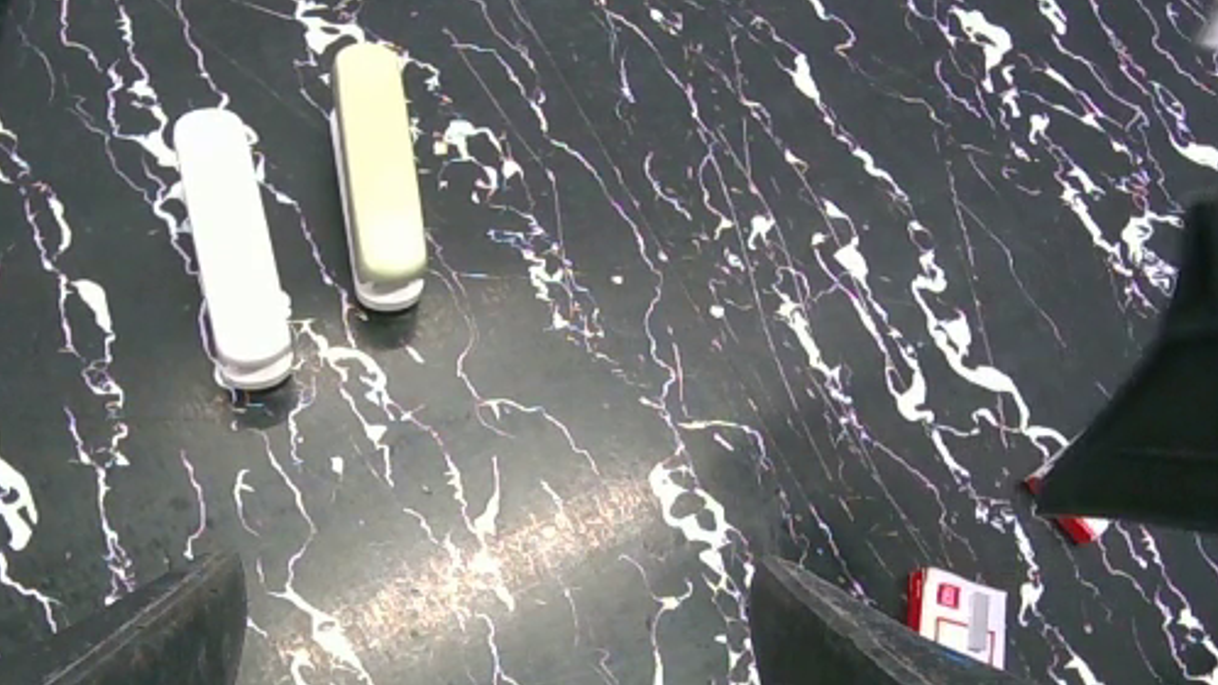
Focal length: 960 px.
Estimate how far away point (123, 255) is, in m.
0.404
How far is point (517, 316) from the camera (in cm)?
42.7
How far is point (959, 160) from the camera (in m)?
0.503
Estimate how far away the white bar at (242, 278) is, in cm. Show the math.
Actual size ≈ 11.0 cm
Endpoints: (211, 110), (262, 387)
Apparent size = √((262 − 211)² + (387 − 110)²) = 282 px
Depth = focal length × actual size / apparent size = 960 × 11.0 / 282 = 37.4 cm
